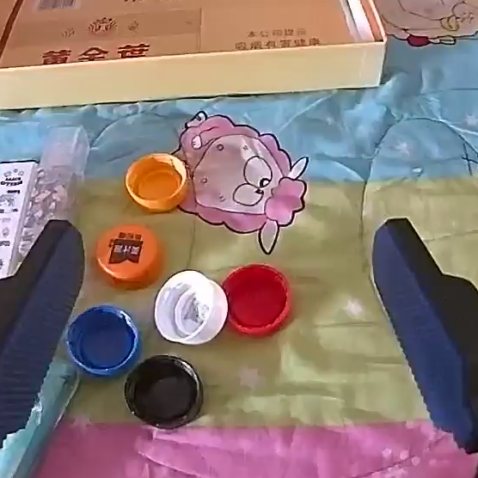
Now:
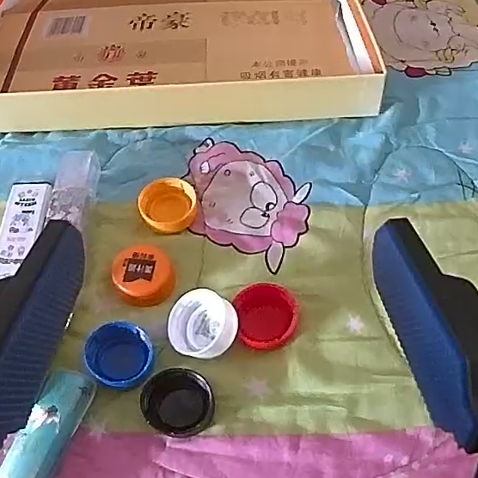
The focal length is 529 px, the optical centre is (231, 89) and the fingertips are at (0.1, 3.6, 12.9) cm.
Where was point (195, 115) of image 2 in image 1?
[188, 88]
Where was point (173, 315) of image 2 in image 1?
[160, 298]
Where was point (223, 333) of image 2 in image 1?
[212, 317]
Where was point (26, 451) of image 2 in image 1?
[12, 444]
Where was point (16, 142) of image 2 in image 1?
[4, 119]
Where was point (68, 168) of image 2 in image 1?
[55, 146]
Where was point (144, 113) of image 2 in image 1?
[134, 87]
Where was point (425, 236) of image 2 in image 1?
[427, 222]
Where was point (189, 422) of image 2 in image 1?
[176, 413]
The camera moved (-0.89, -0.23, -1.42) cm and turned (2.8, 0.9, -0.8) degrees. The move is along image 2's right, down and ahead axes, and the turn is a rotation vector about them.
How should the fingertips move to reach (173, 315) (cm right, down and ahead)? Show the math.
Same point in image 1: (160, 298)
Lens distortion: large, but it mostly cancels out here
Corrected for the turn = (160, 298) rotated by (-2.8, -0.9, 0.8) degrees = (147, 328)
Shift in x = 147 - 173 = -26 px
Pixels from centre = 147 - 231 = -84 px
Depth = (focal length · move right - pixels from centre · move ahead) / shift = (529 · (-0.89) - (-84) · (-1.42)) / (-26) = (-470.81 - 119.28) / (-26) = -590.09 / (-26) = 22.7 cm
Right of the camera ≈ -2.7 cm
Down from the camera ≈ 10.4 cm
From the fingertips = (right, down, depth) - fingertips = (-2.7, 10.4, 22.7) - (0.1, 3.6, 12.9) = (-2.8, 6.8, 9.8) cm
Is that point where the fingertips would close? no
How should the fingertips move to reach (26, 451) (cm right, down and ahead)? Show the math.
Same point in image 1: (12, 444)
Lens distortion: too large to triangulate
Depth ≈ 16.8 cm
Right of the camera ≈ -8.4 cm
Down from the camera ≈ 14.9 cm
From the fingertips = (right, down, depth) - fingertips = (-8.4, 14.9, 16.8) - (0.1, 3.6, 12.9) = (-8.5, 11.3, 3.9) cm
Is that point where the fingertips would close? no
